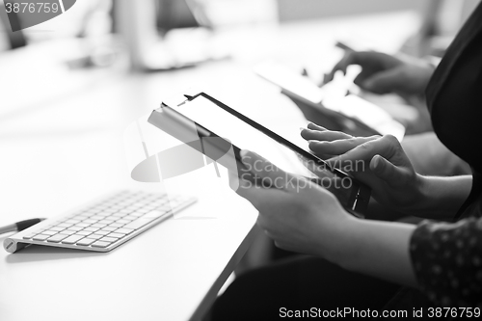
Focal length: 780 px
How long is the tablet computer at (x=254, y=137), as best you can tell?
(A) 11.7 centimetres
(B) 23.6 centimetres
B

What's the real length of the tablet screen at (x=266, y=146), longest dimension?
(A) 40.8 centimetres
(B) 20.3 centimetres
B

